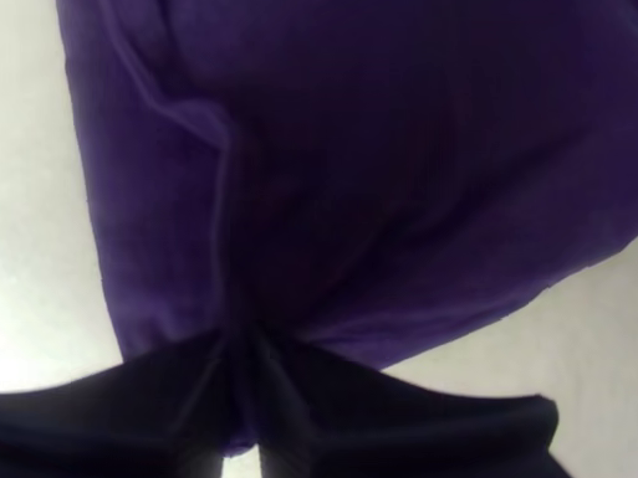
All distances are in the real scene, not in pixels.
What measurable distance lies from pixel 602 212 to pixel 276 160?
0.156 meters

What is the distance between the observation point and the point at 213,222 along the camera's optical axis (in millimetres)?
117

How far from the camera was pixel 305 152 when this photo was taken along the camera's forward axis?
131mm

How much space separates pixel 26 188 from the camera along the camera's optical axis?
3.92 inches

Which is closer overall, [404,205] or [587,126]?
[404,205]

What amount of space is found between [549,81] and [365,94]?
0.101m

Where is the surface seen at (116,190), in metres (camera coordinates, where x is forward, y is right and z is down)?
(0.109, -0.056, -0.013)

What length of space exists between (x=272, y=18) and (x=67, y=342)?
121 millimetres

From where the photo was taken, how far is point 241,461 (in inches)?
4.49

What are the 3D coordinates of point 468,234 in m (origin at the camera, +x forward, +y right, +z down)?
(0.147, 0.054, -0.001)

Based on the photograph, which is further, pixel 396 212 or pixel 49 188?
pixel 396 212

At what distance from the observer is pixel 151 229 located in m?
0.111

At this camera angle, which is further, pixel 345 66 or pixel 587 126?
pixel 587 126

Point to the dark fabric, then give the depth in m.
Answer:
(419, 130), 0.146 m

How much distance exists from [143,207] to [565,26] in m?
0.218

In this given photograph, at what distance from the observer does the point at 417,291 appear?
139 millimetres

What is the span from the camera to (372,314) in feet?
0.438

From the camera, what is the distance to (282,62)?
0.130 meters
